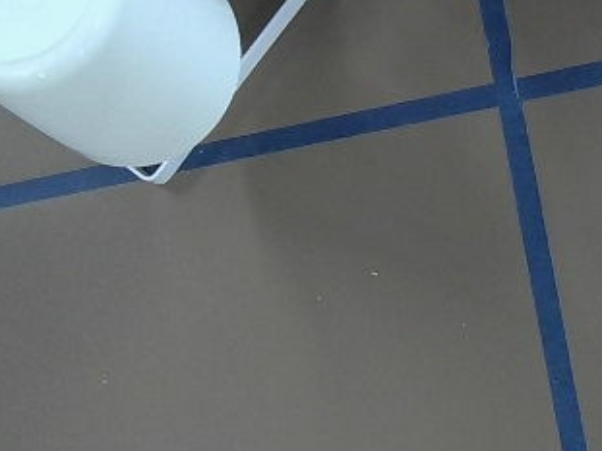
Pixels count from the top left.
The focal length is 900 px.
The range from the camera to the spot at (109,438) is three hundred ninety-one millimetres.
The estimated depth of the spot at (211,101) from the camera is two hundred ninety-three millimetres.
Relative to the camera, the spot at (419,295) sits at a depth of three hundred sixty-nine millimetres.
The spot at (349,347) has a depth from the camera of three hundred seventy-three millimetres.
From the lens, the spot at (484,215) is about three hundred sixty-six millimetres away.
